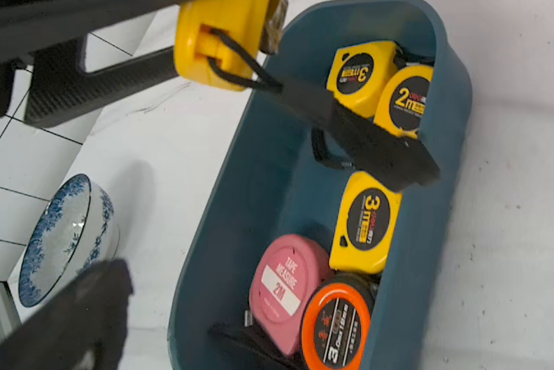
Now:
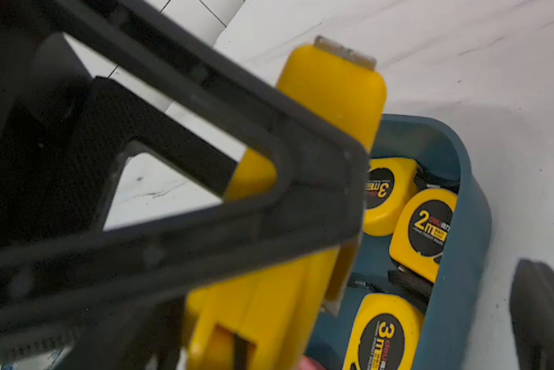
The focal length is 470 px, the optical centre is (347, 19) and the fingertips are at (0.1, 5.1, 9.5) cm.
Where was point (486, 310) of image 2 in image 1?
[469, 174]
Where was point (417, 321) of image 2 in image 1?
[401, 192]
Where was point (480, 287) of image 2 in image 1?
[463, 154]
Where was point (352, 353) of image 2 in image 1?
[341, 227]
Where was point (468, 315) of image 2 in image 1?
[451, 181]
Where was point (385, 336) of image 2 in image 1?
[371, 208]
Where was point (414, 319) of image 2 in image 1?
[398, 192]
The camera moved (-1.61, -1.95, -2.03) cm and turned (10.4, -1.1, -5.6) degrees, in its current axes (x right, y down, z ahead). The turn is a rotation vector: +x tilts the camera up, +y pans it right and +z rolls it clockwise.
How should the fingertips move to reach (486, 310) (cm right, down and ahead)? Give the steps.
Same point in image 1: (469, 174)
Lens distortion: small, but non-square pixels can throw off triangulation
Depth by eye ≈ 29.2 cm
Right of the camera ≈ 8.7 cm
Down from the camera ≈ 16.8 cm
Offset = (right, down, depth) - fingertips = (8.7, 16.8, 29.2) - (0.1, 5.1, 9.5) = (8.6, 11.7, 19.7) cm
Would closing now pinch that exact spot? no
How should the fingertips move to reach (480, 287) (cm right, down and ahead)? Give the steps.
Same point in image 1: (463, 154)
Lens distortion: small, but non-square pixels can throw off triangulation
Depth by eye ≈ 30.3 cm
Right of the camera ≈ 8.7 cm
Down from the camera ≈ 16.1 cm
Offset = (right, down, depth) - fingertips = (8.7, 16.1, 30.3) - (0.1, 5.1, 9.5) = (8.6, 11.0, 20.8) cm
Would closing now pinch that exact spot? no
